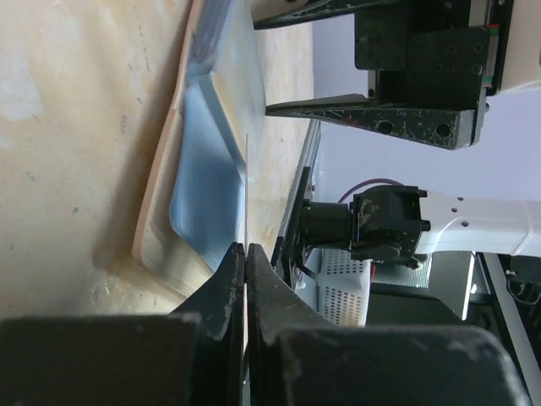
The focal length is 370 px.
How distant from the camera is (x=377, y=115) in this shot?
0.222 m

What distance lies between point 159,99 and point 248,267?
0.074 m

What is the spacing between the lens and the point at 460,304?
3.544 ft

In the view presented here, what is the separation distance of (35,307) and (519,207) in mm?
485

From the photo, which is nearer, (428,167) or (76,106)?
(76,106)

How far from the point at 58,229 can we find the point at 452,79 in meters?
0.206

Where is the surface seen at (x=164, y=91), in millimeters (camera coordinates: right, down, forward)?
(-42, -44, 142)

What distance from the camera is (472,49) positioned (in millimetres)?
192

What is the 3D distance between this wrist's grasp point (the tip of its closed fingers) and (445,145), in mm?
130

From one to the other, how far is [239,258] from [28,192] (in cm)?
6.6

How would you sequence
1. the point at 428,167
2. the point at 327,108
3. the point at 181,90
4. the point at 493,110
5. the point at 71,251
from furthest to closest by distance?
the point at 428,167 > the point at 493,110 > the point at 327,108 > the point at 181,90 > the point at 71,251

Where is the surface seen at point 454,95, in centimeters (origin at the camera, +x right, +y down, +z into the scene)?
(10.1, -5.9, 20.7)

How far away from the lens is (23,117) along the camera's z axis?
0.080 m

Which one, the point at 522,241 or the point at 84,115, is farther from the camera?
the point at 522,241

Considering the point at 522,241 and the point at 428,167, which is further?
the point at 428,167

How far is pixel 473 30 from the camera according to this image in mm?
189

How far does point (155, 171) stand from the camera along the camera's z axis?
12.4cm

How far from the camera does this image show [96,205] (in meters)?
0.107

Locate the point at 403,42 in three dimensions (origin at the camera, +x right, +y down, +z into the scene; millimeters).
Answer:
(80, -97, 226)

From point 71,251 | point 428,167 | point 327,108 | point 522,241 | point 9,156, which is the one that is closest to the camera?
point 9,156

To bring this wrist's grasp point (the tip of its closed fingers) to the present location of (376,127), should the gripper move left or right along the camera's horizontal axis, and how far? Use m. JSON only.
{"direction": "right", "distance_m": 0.074}

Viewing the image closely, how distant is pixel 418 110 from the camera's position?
0.209 m

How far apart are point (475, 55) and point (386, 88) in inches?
2.98

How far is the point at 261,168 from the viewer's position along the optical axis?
305 millimetres

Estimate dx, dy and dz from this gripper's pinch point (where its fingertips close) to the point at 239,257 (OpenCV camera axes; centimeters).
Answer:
(0.0, -0.1, -2.5)

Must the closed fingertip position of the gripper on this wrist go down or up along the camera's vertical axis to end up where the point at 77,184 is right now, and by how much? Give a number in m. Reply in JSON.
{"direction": "up", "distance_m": 0.024}

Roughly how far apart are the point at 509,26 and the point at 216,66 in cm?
15.1
